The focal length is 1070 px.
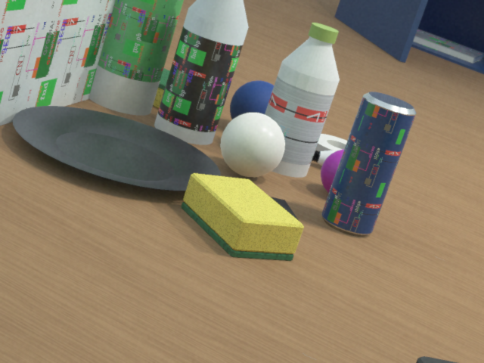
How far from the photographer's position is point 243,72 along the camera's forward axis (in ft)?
5.271

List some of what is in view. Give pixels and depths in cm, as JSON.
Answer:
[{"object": "bottle", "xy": [304, 98], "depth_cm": 113.2}, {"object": "can", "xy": [368, 163], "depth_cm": 100.9}]

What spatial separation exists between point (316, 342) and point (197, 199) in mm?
211

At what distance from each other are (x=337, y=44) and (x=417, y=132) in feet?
1.960

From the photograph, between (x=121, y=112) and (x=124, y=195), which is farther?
(x=121, y=112)

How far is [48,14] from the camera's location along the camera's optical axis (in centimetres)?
102.7

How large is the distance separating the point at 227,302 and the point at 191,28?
0.423 m

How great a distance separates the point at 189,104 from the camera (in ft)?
3.768

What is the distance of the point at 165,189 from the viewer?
95.0cm

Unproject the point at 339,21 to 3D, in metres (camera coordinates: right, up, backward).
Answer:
(0.228, 0.372, -2.484)

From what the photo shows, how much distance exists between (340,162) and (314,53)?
155 mm

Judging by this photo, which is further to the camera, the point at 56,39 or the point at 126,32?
the point at 126,32

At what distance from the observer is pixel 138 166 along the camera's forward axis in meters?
1.019

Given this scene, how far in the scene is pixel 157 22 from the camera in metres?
1.167

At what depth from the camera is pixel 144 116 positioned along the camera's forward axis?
120.6 cm

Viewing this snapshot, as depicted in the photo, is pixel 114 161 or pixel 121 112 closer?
pixel 114 161

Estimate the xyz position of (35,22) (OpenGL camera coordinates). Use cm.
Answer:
(-19.5, 15.0, -100.6)

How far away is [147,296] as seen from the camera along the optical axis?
0.765 metres
